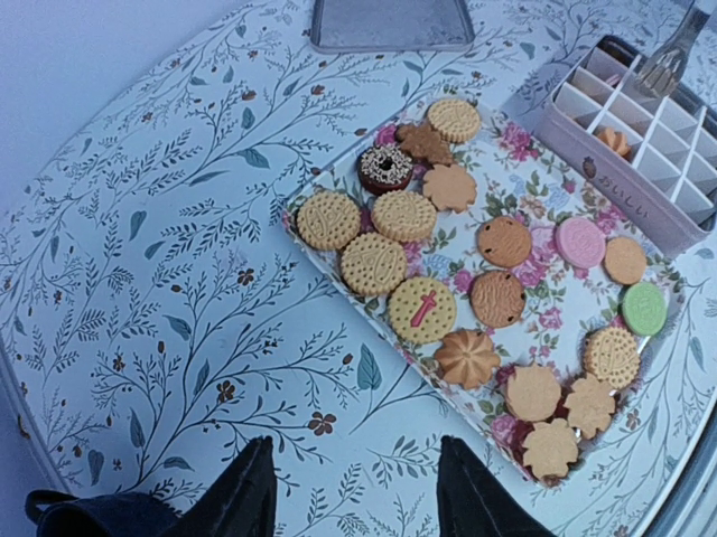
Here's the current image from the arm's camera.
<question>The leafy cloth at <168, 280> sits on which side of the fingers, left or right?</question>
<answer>left</answer>
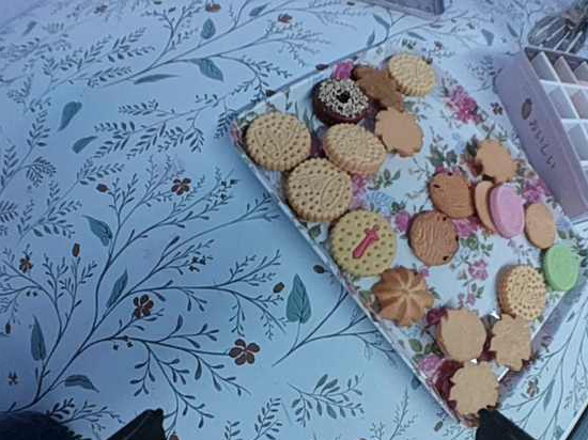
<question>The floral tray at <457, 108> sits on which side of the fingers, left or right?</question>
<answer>right</answer>
